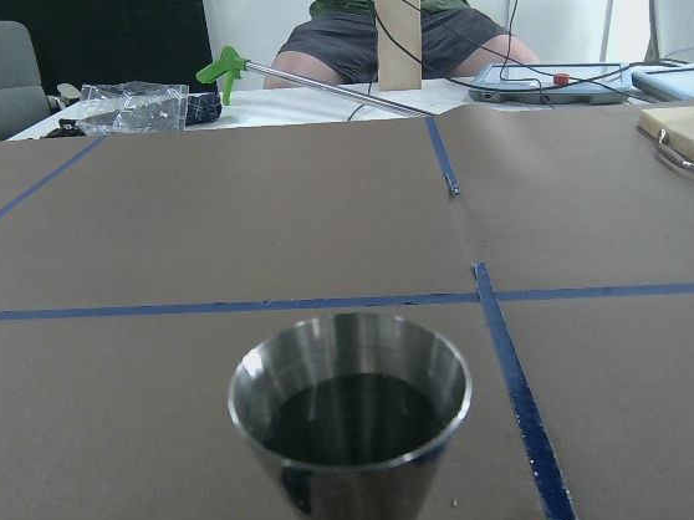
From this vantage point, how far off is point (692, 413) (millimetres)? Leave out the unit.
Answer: 254
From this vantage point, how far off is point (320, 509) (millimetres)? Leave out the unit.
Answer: 109
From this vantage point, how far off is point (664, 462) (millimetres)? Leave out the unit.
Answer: 232
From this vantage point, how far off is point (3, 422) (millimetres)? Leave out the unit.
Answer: 284
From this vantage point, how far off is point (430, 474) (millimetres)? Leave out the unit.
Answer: 110
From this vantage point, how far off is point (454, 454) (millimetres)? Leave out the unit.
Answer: 244
